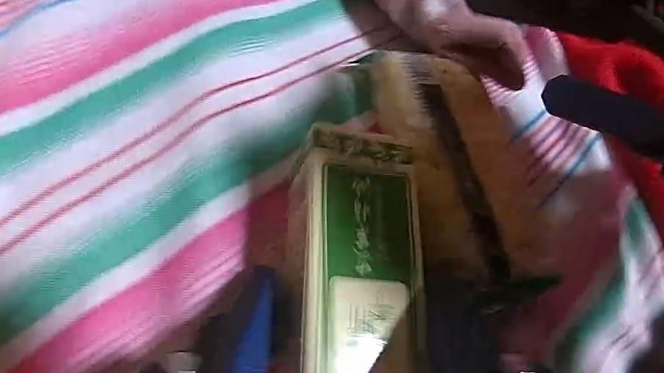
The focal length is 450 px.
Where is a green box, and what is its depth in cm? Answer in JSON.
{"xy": [362, 270], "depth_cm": 10.5}
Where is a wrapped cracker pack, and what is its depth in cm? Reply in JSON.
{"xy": [464, 175], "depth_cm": 14.4}
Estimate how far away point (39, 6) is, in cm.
13.2
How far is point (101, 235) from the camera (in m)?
0.111
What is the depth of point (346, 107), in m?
0.164
